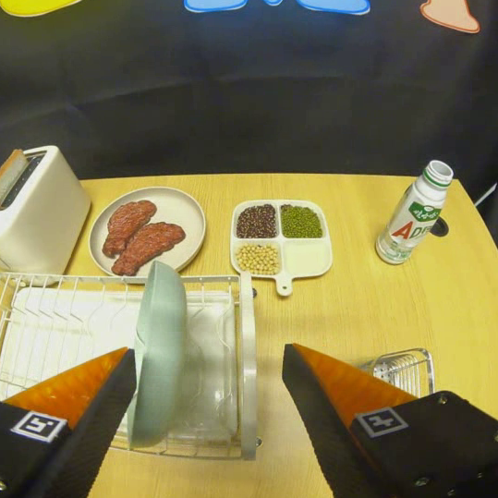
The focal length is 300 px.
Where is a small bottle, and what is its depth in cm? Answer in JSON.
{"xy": [419, 208], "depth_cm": 32.2}
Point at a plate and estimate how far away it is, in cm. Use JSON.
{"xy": [177, 208], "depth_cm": 53.1}
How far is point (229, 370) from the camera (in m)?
0.327
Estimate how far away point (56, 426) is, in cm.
6.3
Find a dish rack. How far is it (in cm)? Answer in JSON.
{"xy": [54, 321], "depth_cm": 39.2}
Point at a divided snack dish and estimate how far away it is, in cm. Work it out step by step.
Position in the image: (304, 254)
Edges: (230, 247), (331, 247)
Size in pixels = 331 - 230 = 101 px
Real size ~ 15.7 cm
Distance = focal length * real size / size in pixels = 300 * 15.7 / 101 = 46.6 cm
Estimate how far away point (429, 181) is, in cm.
29.7
